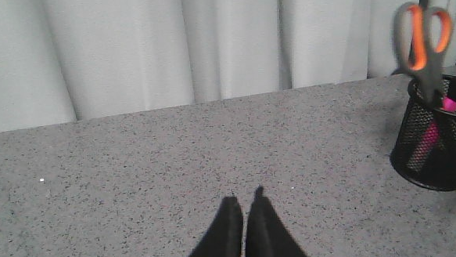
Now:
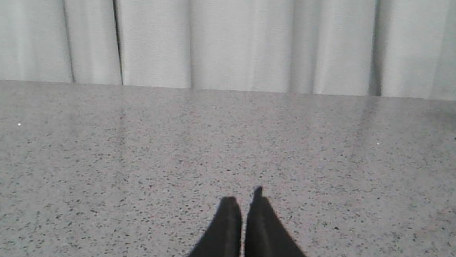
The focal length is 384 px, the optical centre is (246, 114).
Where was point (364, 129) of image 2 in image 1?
[279, 162]
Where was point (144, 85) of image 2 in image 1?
[14, 128]
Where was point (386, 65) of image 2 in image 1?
[295, 55]
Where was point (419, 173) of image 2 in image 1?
[337, 236]
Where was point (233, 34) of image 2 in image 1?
[115, 50]
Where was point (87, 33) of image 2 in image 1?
out of view
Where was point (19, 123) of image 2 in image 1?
out of view
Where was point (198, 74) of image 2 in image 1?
[82, 97]
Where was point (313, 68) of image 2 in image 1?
[217, 70]
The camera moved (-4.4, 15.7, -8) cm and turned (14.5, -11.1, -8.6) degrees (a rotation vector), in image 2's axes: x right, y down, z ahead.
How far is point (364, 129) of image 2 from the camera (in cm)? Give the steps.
Match in image 1: (279, 162)
Lens distortion: small
With the camera's turn undone = (279, 162) rotated by (-14.5, 11.1, 8.6) degrees = (345, 281)
Parallax in y = 281 - 129 = 152 px
Pixels from centre = 281 - 114 = 167 px
Depth = (focal length × move down - pixels from centre × move ahead) / parallax = (384 × 15.7 - 167 × (-8)) / 152 = (6028.8 - (-1336)) / 152 = 7364.8 / 152 = 48.5 cm
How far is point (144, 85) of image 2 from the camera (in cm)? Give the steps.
Match in image 1: (14, 128)
Lens distortion: small
With the camera's turn undone = (14, 128) rotated by (-14.5, 11.1, 8.6) degrees = (94, 194)
Parallax in y = 194 - 85 = 109 px
Pixels from centre = 194 - 114 = 80 px
Depth = (focal length × move down - pixels from centre × move ahead) / parallax = (384 × 15.7 - 80 × (-8)) / 109 = (6028.8 - (-640)) / 109 = 6668.8 / 109 = 61.2 cm
